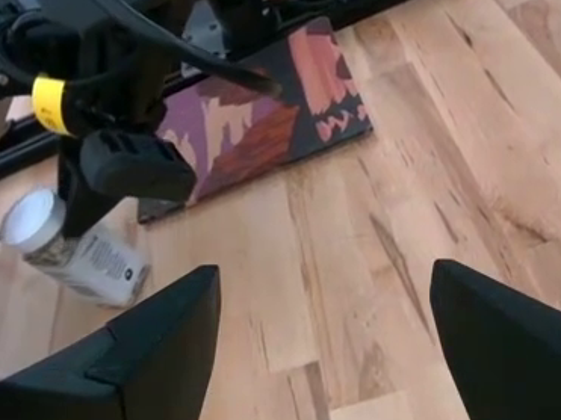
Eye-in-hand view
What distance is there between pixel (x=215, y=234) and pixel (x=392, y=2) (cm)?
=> Roughly 29 centimeters in a straight line.
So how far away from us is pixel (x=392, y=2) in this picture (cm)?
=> Around 47 centimeters.
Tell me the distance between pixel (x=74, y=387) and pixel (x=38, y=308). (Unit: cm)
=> Close to 42 centimeters.
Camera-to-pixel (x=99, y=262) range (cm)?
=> 35 centimeters.
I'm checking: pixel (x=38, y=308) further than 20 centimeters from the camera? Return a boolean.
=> true
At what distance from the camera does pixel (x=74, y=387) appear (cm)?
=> 6 centimeters or so.
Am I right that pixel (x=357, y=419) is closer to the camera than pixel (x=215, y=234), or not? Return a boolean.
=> true
